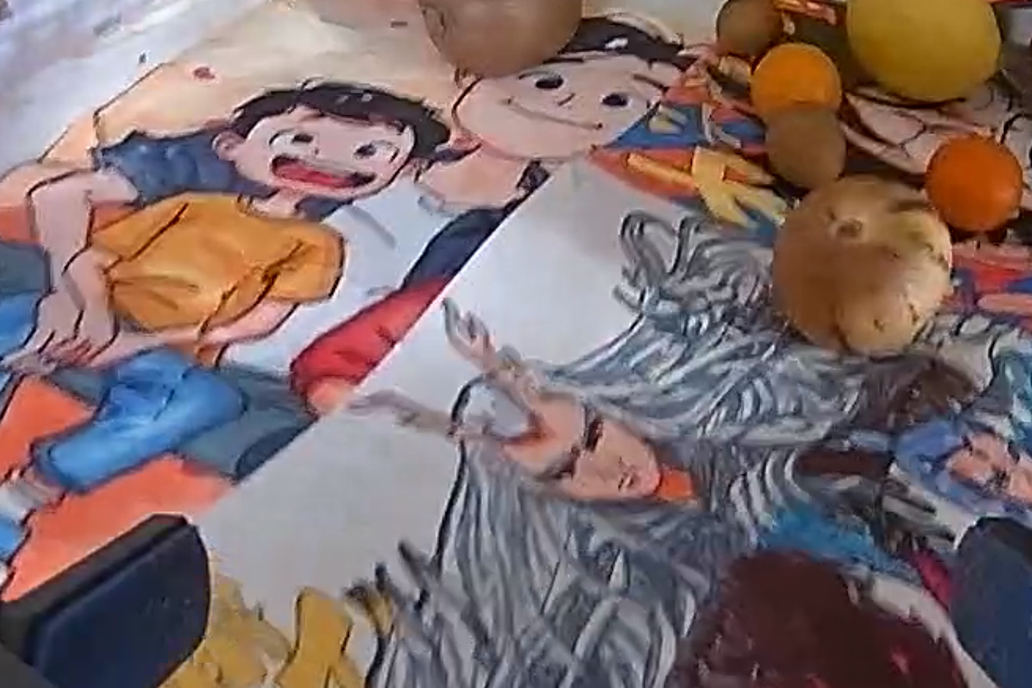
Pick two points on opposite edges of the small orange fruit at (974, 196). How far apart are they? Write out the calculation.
True size ≈ 3.3 cm
Edges: (974, 134), (974, 233)
Size in pixels = 233 - 134 = 99 px
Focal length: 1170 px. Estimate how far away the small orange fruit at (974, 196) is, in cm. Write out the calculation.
Depth = focal length · true size / size in pixels = 1170 · 3.3 / 99 = 39.0 cm
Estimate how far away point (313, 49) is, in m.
0.44
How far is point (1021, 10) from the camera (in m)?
0.50
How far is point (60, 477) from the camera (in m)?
0.26
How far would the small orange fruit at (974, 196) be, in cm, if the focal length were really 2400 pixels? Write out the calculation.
Depth = focal length · true size / size in pixels = 2400 · 3.3 / 99 = 80.0 cm
